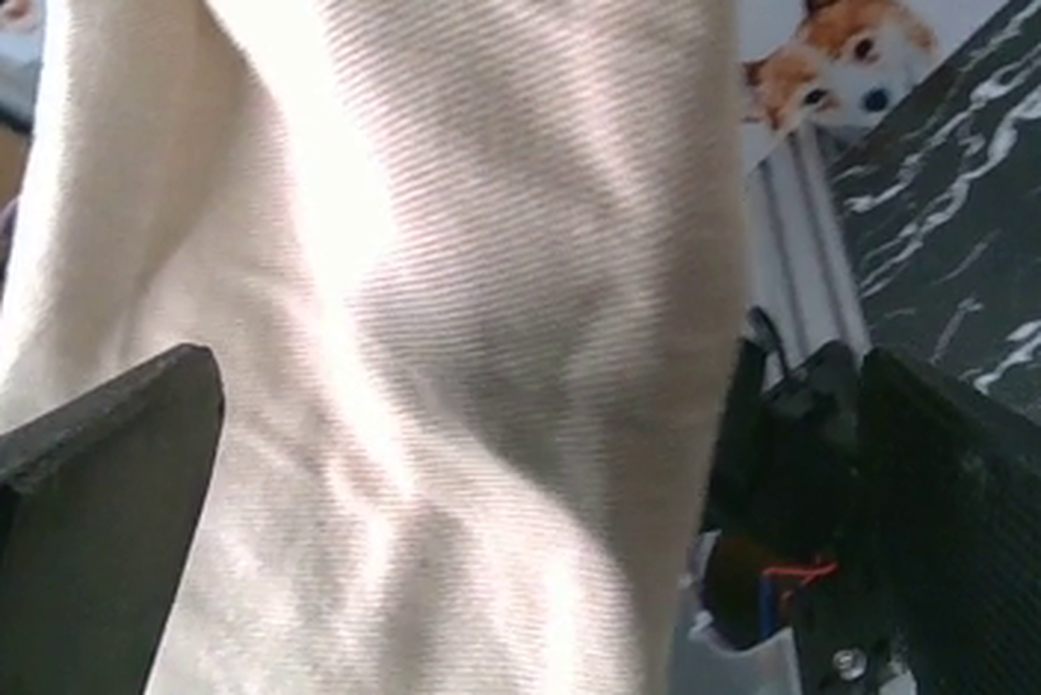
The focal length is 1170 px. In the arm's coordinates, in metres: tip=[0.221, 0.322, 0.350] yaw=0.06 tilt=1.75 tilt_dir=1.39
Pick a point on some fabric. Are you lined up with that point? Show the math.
Fabric: pixel (388, 140)
Where the gripper would land if lowered vertically: (538, 366)
Gap right in the picture ≈ 0.020 m (measured parallel to the ground, though from here the point appears left of the landing spot)
Gap up in the picture ≈ -0.007 m (measured parallel to the ground, though from here the point appears above the landing spot)
Picture right, in the arm's axes = (cos(yaw), sin(yaw)) = (cos(0.06), sin(0.06)) = (0.998, 0.060)
Picture up, in the arm's axes = (-sin(yaw), cos(yaw)) = (-0.060, 0.998)
Move = gap right × picture right + gap up × picture up = 0.020 × (0.998, 0.060) + (-0.007) × (-0.060, 0.998) = (0.020, -0.006) m
Target = tip + move = (0.221, 0.322) + (0.020, -0.006) = (0.241, 0.316) m
Distance to move = √(0.020² + (-0.006)²) = 0.021 m
Lined up (within 0.02 m)? 0.021 ≥ 0.02, so no
